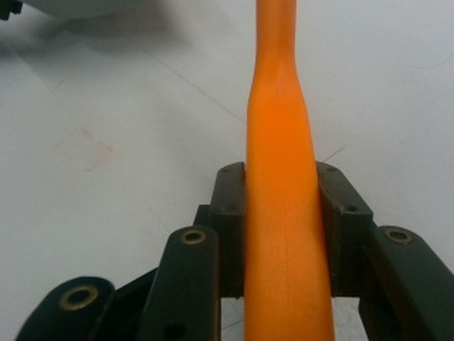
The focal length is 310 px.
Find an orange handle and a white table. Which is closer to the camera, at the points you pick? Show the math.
Orange handle: pixel (281, 212), depth ≈ 8.6 cm
White table: pixel (446, 107), depth ≈ 22.5 cm
Compare the depths: 8.6 < 22.5
Closer: orange handle
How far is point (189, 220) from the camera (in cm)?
19.1
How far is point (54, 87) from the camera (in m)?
0.280
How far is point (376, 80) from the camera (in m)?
0.248
